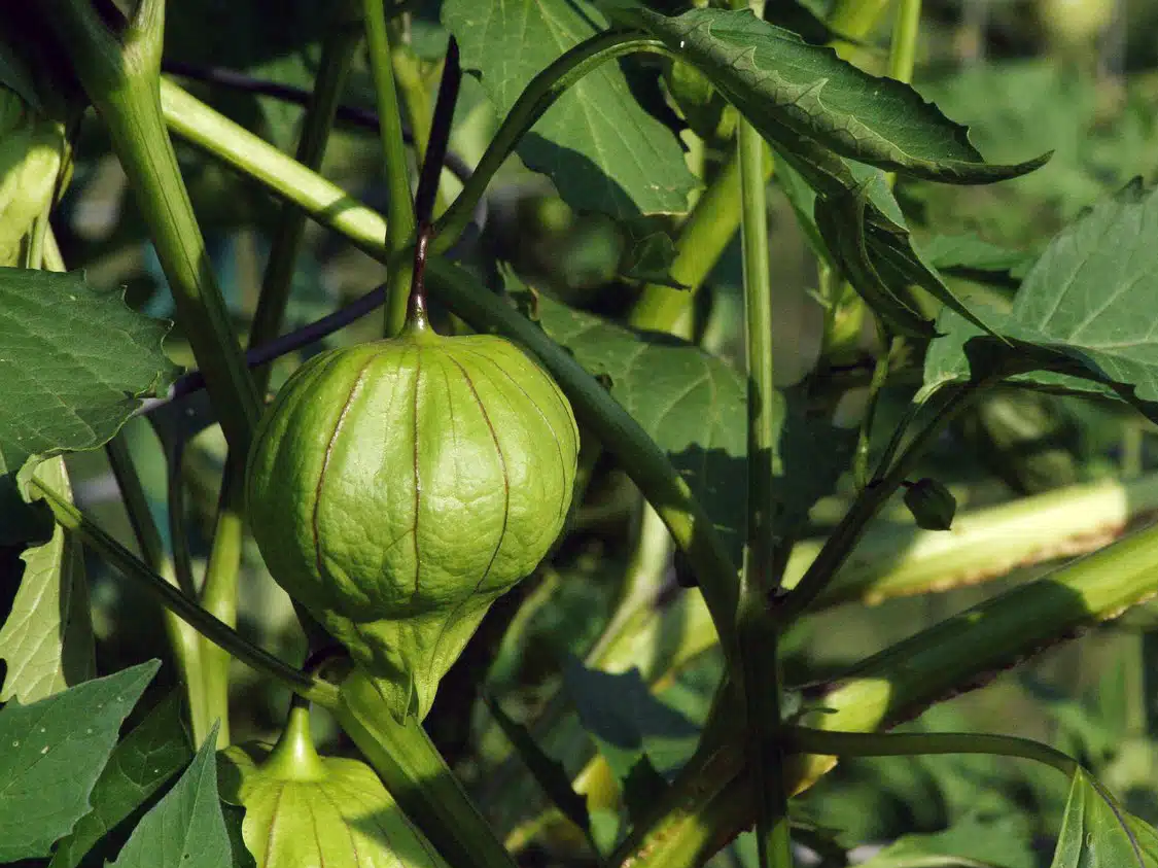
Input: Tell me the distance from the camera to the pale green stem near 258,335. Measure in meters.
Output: Around 0.316 meters.
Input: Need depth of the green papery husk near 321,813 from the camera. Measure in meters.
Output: Around 0.259 meters.
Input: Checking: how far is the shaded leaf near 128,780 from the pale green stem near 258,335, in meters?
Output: Around 0.082 meters.
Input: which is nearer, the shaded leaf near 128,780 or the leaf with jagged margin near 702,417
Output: The shaded leaf.
